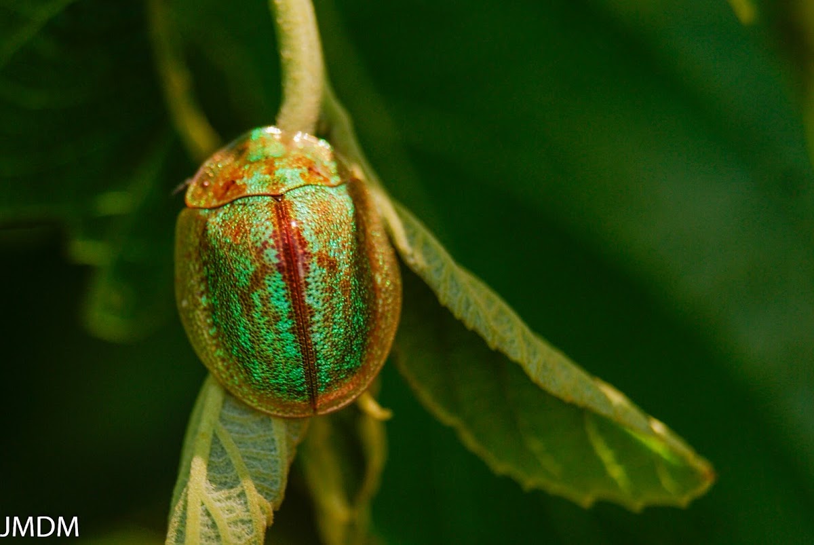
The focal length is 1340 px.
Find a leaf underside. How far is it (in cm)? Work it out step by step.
Location: (530, 402)
Edge pixels: (377, 197), (682, 505)
Apparent span = sqrt((682 - 377)^2 + (505 - 197)^2) = 433 px
Physical span: about 1.6 cm
Distance = focal length * physical span / apparent span = 1340 * 1.6 / 433 = 5.0 cm
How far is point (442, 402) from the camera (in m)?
0.05
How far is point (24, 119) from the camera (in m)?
0.06
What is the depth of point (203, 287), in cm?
4.6
